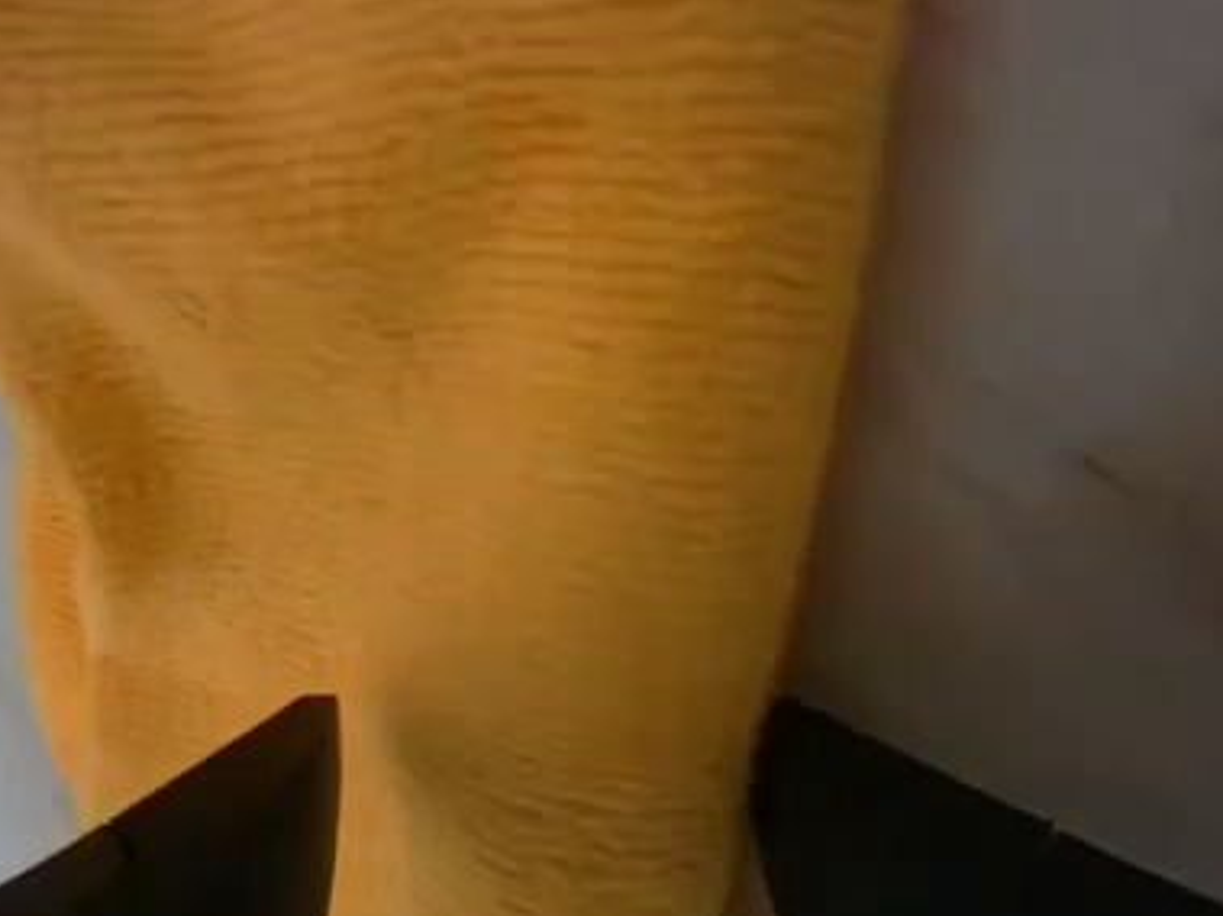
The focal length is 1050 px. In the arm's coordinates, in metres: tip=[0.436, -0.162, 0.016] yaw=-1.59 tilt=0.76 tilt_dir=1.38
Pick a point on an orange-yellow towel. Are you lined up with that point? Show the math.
Orange-yellow towel: at (388, 246)
Spot straight below the gripper: (569, 758)
Error right in the picture ≈ -0.020 m
Error up in the picture ≈ 0.052 m
Picture right, in the arm's axes = (cos(yaw), sin(yaw)) = (cos(-1.59), sin(-1.59)) = (-0.019, -1.000)
Picture up, in the arm's axes = (-sin(yaw), cos(yaw)) = (1.000, -0.019)
Move = error right · picture right + error up · picture up = -0.020 · (-0.019, -1.000) + 0.052 · (1.000, -0.019) = (0.052, 0.019) m
Target = tip + move = (0.436, -0.162) + (0.052, 0.019) = (0.488, -0.143) m
Distance to move = √(0.052² + 0.019²) = 0.055 m
Lined up (within 0.02 m)? 0.055 ≥ 0.02, so no
